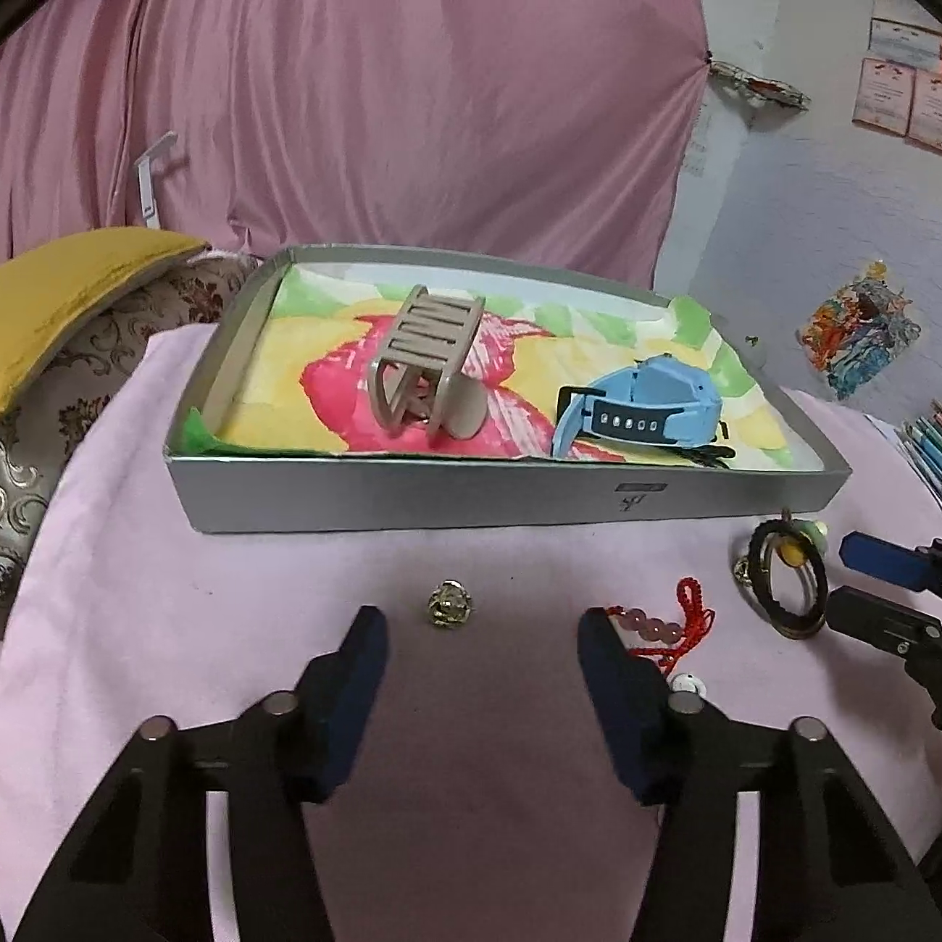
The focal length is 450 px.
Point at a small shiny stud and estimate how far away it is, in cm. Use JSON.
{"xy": [451, 606], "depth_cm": 13.7}
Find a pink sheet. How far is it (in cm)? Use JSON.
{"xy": [516, 129], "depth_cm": 86.5}
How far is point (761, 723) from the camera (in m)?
0.128
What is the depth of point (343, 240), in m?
1.061
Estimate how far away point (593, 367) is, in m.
0.274
